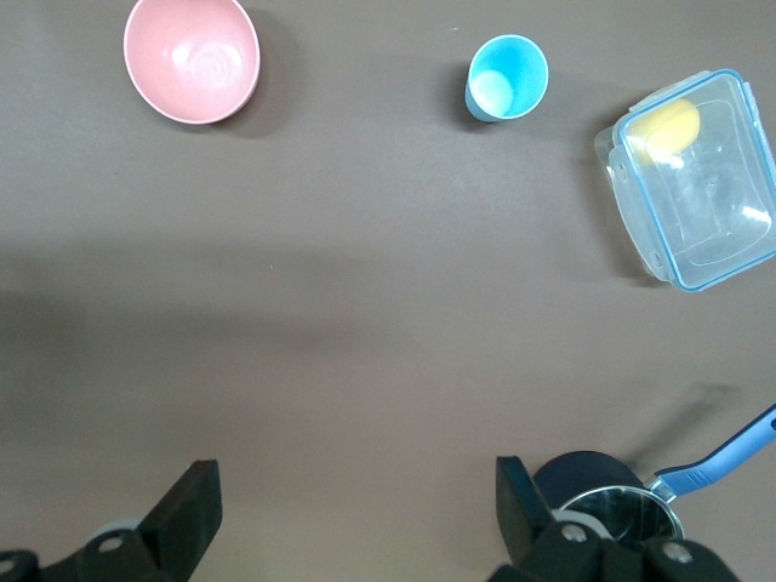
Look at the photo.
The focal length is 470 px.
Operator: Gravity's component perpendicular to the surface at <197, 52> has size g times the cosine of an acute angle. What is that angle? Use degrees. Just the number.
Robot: 12
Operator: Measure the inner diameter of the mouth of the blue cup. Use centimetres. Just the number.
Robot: 6.7
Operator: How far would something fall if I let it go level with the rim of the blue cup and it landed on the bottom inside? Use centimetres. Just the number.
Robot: 6.6
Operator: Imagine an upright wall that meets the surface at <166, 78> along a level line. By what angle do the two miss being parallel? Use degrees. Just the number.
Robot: 47
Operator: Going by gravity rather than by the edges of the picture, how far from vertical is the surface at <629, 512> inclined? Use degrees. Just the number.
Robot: 76
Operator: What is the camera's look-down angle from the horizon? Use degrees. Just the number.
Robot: 79
